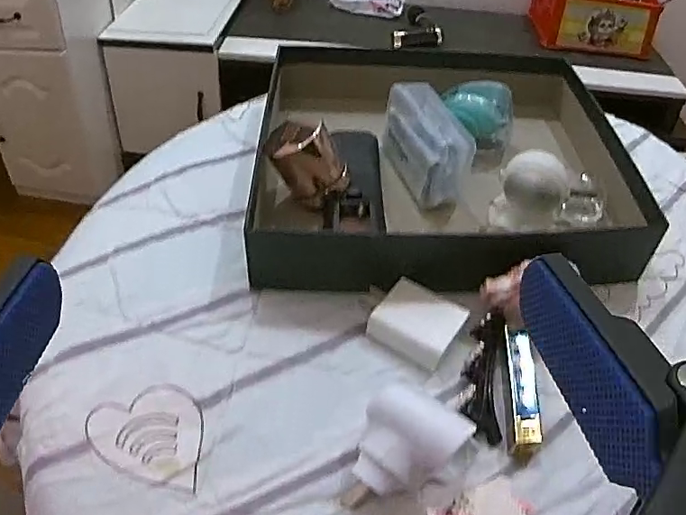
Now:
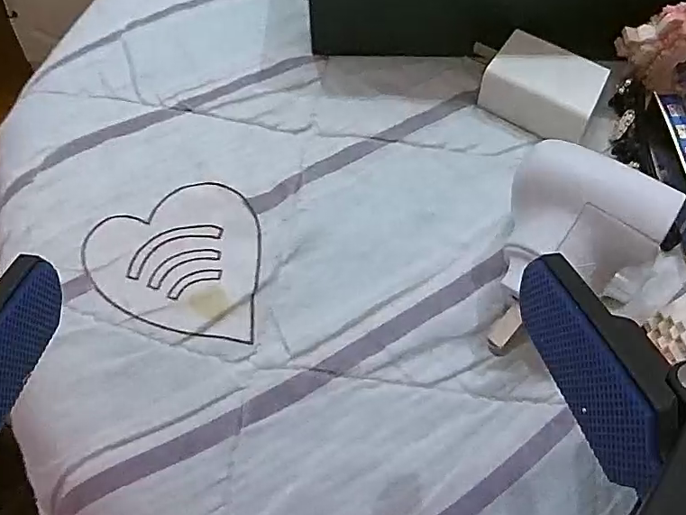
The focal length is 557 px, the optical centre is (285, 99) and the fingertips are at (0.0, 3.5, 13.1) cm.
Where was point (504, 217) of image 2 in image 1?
[363, 425]
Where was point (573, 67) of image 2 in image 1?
[439, 311]
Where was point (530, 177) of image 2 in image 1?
[375, 408]
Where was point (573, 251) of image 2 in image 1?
[397, 455]
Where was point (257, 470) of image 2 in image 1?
out of view
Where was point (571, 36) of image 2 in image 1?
[447, 279]
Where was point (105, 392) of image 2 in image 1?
out of view
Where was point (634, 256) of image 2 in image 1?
[432, 464]
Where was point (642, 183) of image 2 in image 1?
[445, 420]
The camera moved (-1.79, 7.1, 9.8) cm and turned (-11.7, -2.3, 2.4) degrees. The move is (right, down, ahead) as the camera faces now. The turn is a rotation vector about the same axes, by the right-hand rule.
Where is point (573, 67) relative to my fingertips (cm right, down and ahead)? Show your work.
Same point in image 1: (439, 311)
Lens distortion: too large to triangulate
Estimated depth: about 21.7 cm
Right of the camera: about 12.5 cm
Down from the camera: about -1.4 cm
Offset = (right, down, depth) - fingertips = (12.5, -1.4, 21.7) - (0.0, 3.5, 13.1) = (12.5, -4.9, 8.6) cm
If I closed now, would that point be between the fingertips? no
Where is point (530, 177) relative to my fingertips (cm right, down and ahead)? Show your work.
Same point in image 1: (375, 408)
Lens distortion: noticeable, but triangulation still works here
Corrected for the turn = (375, 408) rotated by (11.7, 2.3, -2.4) degrees = (399, 270)
Parallax in x = 399 - 530 = -131 px
Pixels from centre = 399 - 285 = 114 px
Depth = (focal length * move right - pixels from centre * move ahead) / parallax = (557 * (-1.79) - 114 * 9.8) / (-131) = (-997.03 - 1117.2) / (-131) = -2114.23 / (-131) = 16.1 cm
Right of the camera: about 7.7 cm
Down from the camera: about 2.5 cm
Offset = (right, down, depth) - fingertips = (7.7, 2.5, 16.1) - (0.0, 3.5, 13.1) = (7.7, -1.0, 3.0) cm
If I closed now, would that point be between the fingertips? no
